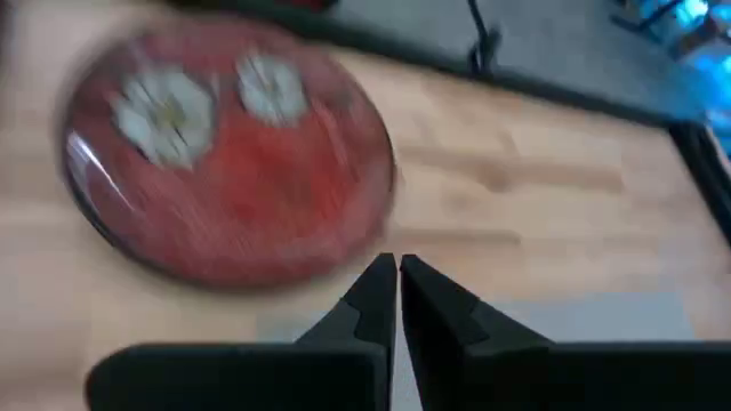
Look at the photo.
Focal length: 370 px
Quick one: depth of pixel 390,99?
Close to 379 millimeters.
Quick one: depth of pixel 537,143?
Close to 464 millimeters.
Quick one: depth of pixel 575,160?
Close to 486 millimeters.
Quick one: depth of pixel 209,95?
Close to 287 millimeters.
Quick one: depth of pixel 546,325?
Close to 343 millimeters.
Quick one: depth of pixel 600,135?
Close to 546 millimeters.
